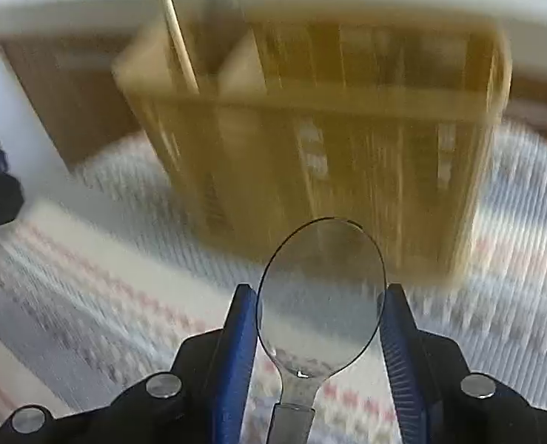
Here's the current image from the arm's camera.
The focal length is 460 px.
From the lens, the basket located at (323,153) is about 20.0 cm away.
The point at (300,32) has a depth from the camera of 23.3 cm.
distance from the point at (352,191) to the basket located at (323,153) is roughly 2.7 cm
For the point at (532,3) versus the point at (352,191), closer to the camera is the point at (352,191).
